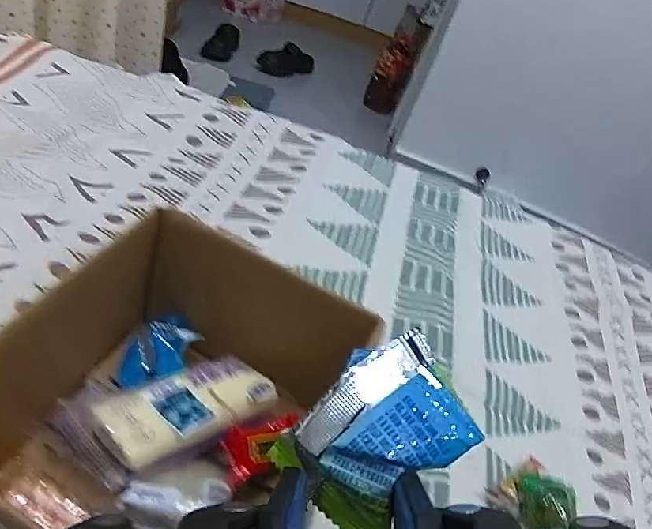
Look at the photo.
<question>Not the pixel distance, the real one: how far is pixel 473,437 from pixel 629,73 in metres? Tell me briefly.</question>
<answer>~1.59 meters</answer>
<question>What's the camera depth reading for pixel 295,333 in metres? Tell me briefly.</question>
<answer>Somewhere near 0.35 meters.</answer>
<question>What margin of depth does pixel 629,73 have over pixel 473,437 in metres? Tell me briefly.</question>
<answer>The gap is 1.26 meters.</answer>
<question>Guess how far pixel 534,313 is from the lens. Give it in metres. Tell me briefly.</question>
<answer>Maybe 0.56 meters.</answer>
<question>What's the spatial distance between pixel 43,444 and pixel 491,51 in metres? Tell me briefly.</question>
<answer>That's roughly 1.50 meters.</answer>
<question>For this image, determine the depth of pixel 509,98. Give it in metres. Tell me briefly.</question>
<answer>1.54 meters or so.</answer>
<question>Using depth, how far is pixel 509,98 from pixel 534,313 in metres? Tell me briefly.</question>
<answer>Estimated: 1.14 meters.</answer>
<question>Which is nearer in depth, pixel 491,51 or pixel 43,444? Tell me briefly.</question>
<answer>Going with pixel 43,444.</answer>
